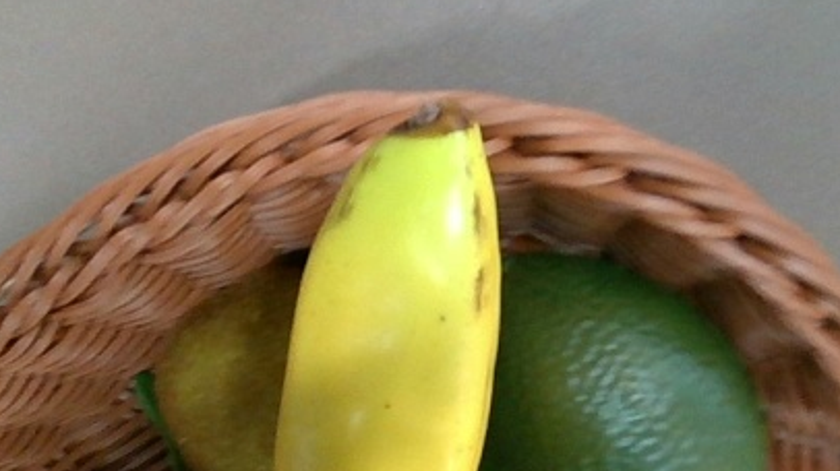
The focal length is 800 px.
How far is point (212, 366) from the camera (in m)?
0.18
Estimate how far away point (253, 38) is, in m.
0.22
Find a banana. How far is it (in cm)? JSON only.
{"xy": [396, 325], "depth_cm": 12.6}
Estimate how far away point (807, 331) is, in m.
0.17
